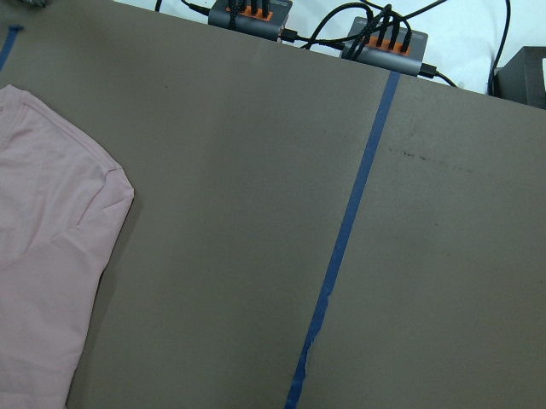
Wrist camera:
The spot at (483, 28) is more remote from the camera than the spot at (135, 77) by 0.090 m.
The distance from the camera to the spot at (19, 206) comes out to 0.391 m.
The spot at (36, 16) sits 0.429 m from the camera.
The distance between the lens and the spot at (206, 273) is 0.365 m.
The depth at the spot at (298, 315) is 0.353 m.
